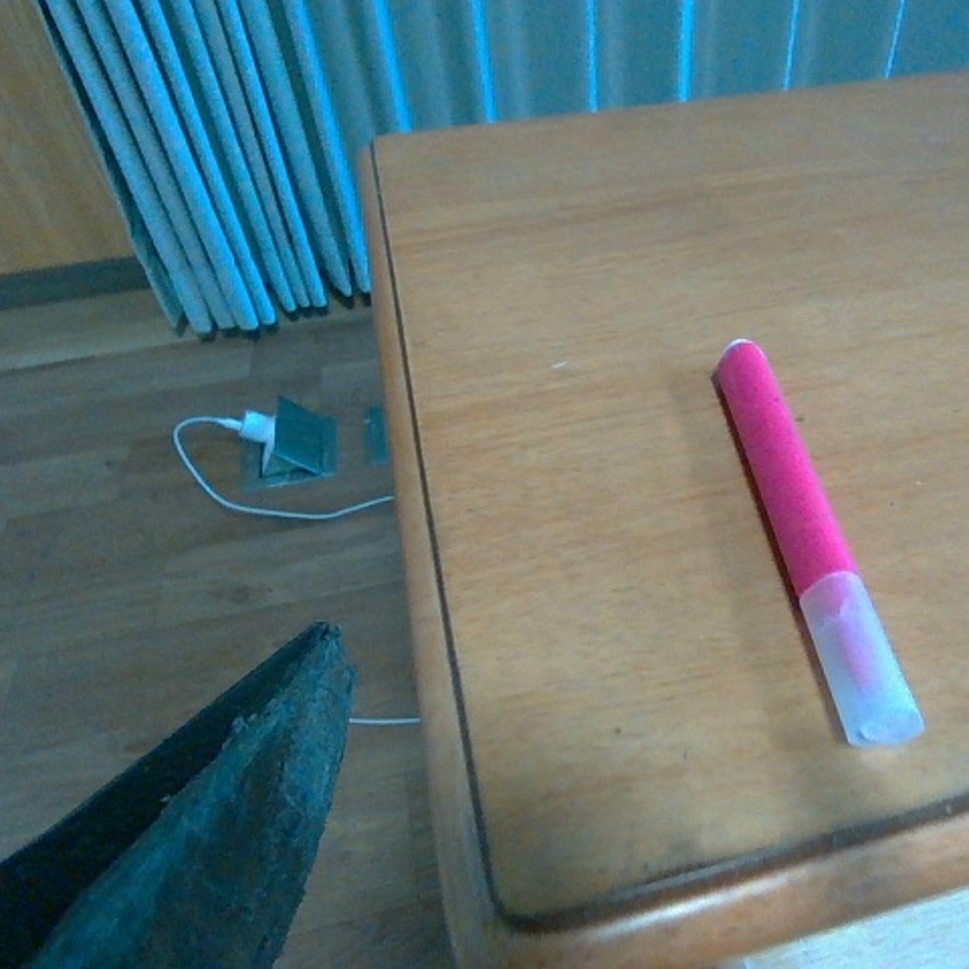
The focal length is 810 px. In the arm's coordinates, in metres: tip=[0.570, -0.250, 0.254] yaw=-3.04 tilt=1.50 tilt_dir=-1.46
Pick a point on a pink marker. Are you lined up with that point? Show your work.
Pink marker: at (812, 535)
Where the gripper would land if lowered straight down: (645, 967)
Offset right in the picture ≈ 0.045 m
Offset up in the picture ≈ 0.086 m
Picture right, in the arm's axes = (cos(yaw), sin(yaw)) = (cos(-3.04), sin(-3.04)) = (-0.995, -0.101)
Picture up, in the arm's axes = (-sin(yaw), cos(yaw)) = (0.101, -0.995)
Move = offset right × picture right + offset up × picture up = 0.045 × (-0.995, -0.101) + 0.086 × (0.101, -0.995) = (-0.036, -0.090) m
Goal = tip + move = (0.570, -0.250) + (-0.036, -0.090) = (0.534, -0.340) m
Length of the move = √((-0.036)² + (-0.090)²) = 0.097 m
Lined up (within 0.02 m)? 0.097 ≥ 0.02, so no
